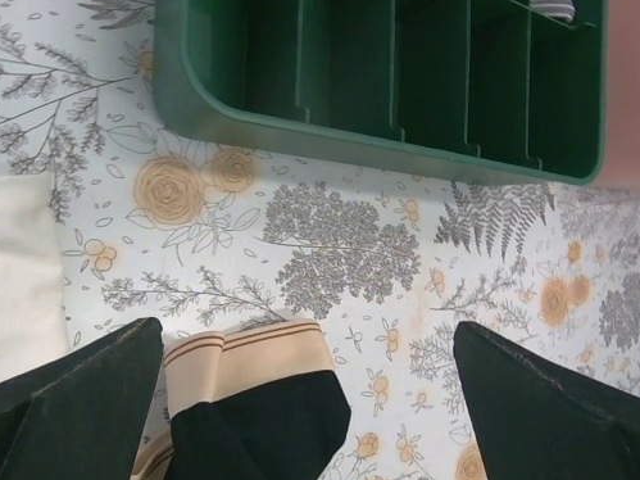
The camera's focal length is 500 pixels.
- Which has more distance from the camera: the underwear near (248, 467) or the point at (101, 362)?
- the underwear near (248, 467)
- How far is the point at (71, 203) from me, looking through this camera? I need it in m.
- about 0.256m
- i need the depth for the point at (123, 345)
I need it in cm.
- about 12.0cm
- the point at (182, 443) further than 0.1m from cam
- yes
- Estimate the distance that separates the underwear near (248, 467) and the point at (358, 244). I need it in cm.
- about 17.2cm
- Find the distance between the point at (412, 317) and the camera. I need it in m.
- about 0.375m
